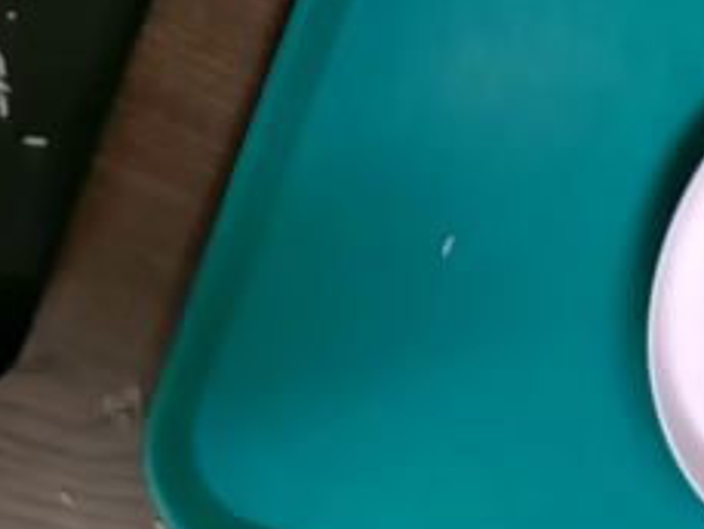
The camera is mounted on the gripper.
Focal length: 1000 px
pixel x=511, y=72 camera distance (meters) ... 0.305
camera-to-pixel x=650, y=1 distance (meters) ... 0.301
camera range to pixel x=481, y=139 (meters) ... 0.308
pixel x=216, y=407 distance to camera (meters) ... 0.324
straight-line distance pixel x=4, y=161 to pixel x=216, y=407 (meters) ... 0.100
